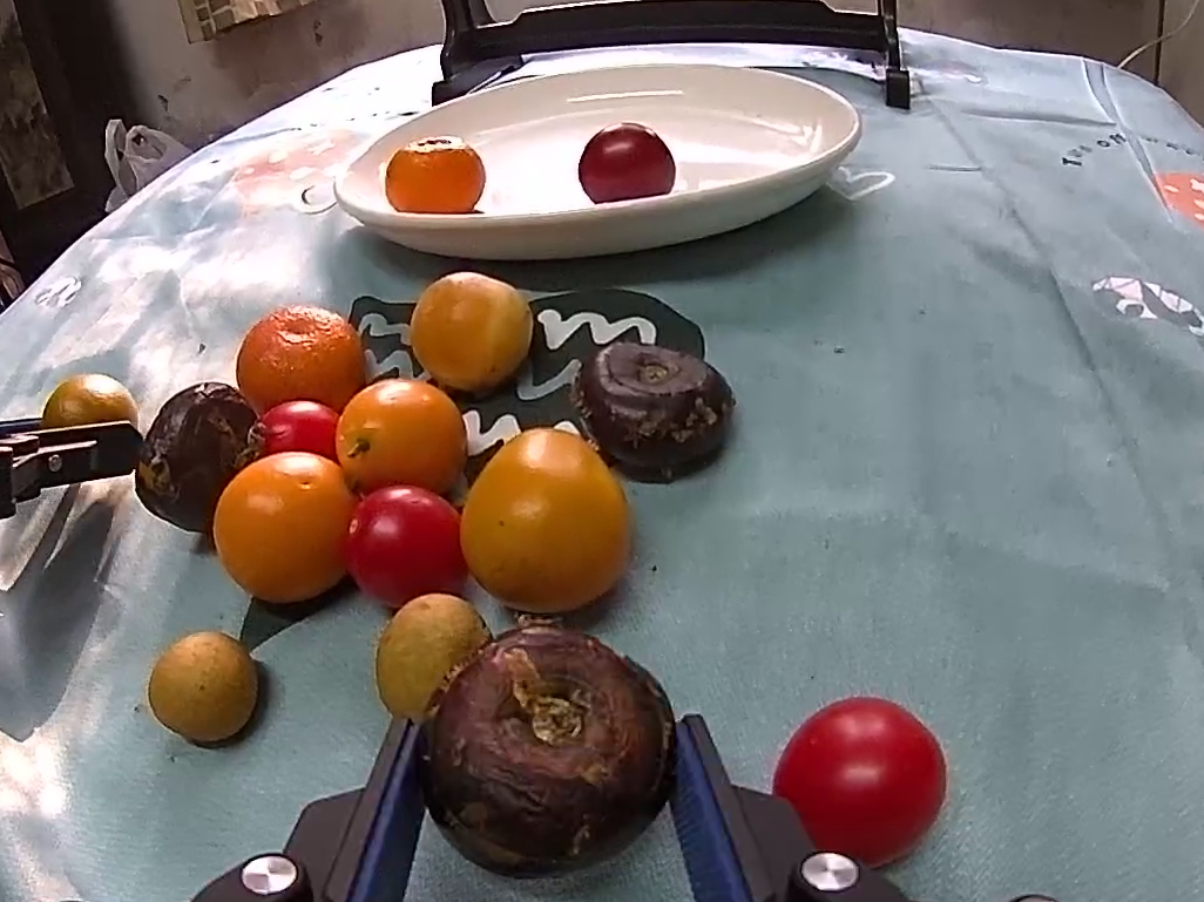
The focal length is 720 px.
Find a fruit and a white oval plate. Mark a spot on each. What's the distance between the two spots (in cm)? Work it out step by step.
Fruit: pixel (546, 765), depth: about 10.6 cm
White oval plate: pixel (753, 141), depth: about 32.0 cm
Offset across the image: about 26.8 cm
Depth offset = 32.0 - 10.6 = 21.4 cm
Total distance = sqrt(offset across the image^2 + depth offset^2) = sqrt(26.8^2 + 21.4^2) = 34.3 cm
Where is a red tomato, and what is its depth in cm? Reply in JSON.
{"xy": [865, 775], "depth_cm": 10.4}
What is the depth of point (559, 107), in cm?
38.3
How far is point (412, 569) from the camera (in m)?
0.160
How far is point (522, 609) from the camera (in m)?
0.158
